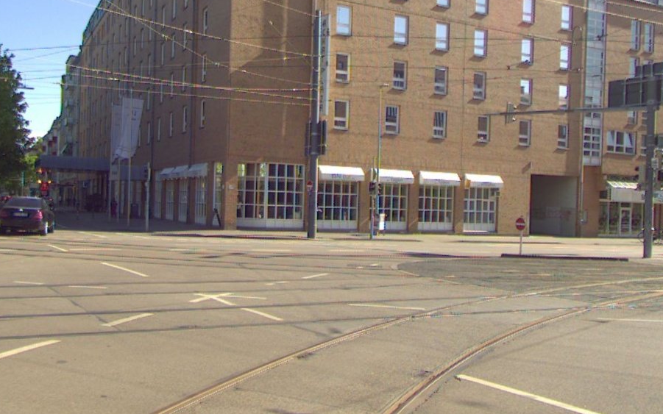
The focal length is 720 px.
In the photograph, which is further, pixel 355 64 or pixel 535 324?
pixel 355 64

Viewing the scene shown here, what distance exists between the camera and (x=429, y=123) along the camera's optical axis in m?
48.6

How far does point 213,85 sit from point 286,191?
1047cm

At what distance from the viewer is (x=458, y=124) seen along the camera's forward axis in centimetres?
5009

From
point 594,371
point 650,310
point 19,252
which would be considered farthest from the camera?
point 19,252

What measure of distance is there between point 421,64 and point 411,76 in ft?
3.72

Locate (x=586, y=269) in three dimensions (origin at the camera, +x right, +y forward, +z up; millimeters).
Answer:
(6843, 20900, -1634)

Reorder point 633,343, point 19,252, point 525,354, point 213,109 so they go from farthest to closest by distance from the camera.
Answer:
point 213,109, point 19,252, point 633,343, point 525,354

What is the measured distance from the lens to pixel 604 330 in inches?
398

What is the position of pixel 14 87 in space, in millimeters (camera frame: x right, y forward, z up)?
(-19220, 41777, 7017)

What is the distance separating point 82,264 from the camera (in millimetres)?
15917

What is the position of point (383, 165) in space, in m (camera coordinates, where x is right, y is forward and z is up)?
(3.18, 46.61, 2.48)

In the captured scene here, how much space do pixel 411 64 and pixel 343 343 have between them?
41.0 meters

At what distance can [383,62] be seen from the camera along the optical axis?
46361 mm

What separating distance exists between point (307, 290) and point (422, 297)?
204 centimetres

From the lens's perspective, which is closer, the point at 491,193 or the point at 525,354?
the point at 525,354

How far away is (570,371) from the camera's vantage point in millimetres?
7337

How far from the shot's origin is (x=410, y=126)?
47.8m

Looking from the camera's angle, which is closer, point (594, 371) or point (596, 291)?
point (594, 371)

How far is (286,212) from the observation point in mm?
49868

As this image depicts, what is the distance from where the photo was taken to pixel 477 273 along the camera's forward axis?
18.1 meters

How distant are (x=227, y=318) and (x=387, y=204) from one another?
124 feet

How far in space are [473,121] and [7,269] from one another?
40587 mm
